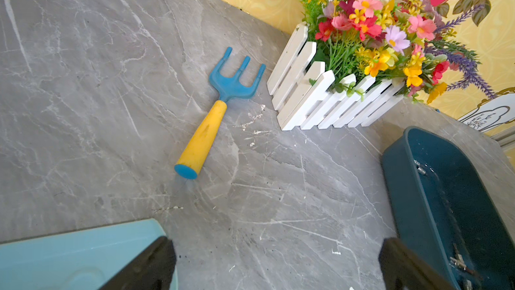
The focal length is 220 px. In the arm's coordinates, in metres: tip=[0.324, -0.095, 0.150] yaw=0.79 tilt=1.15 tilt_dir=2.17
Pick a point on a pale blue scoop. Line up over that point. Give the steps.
Pale blue scoop: pixel (45, 268)
Going straight down, the gripper lands at: (211, 276)
Offset right in the picture ≈ -0.123 m
Offset up in the picture ≈ 0.001 m
Picture right, in the arm's axes = (cos(yaw), sin(yaw)) = (cos(0.79), sin(0.79)) = (0.704, 0.710)
Picture up, in the arm's axes = (-sin(yaw), cos(yaw)) = (-0.710, 0.704)
Move = offset right · picture right + offset up · picture up = -0.123 · (0.704, 0.710) + 0.001 · (-0.710, 0.704) = (-0.087, -0.087) m
New position = tip + move = (0.324, -0.095) + (-0.087, -0.087) = (0.237, -0.182) m
Length of the move = √((-0.087)² + (-0.087)²) = 0.123 m
Lined up to begin with (within 0.02 m)? 0.123 ≥ 0.02, so no
